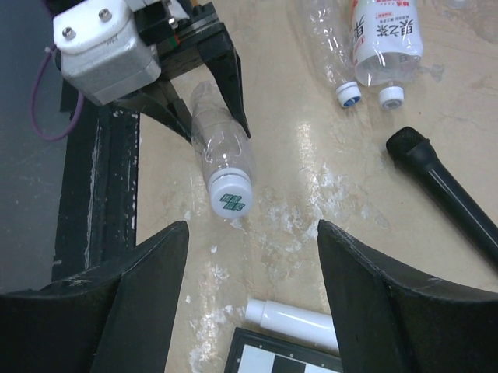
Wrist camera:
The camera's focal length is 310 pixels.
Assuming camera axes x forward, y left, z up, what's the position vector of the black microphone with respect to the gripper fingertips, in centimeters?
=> (22.1, -19.3, 6.4)
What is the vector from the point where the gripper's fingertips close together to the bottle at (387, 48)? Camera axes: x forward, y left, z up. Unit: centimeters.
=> (23.3, -16.9, 19.8)
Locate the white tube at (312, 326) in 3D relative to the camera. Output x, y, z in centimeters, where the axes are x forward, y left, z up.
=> (33.9, -6.4, -15.1)
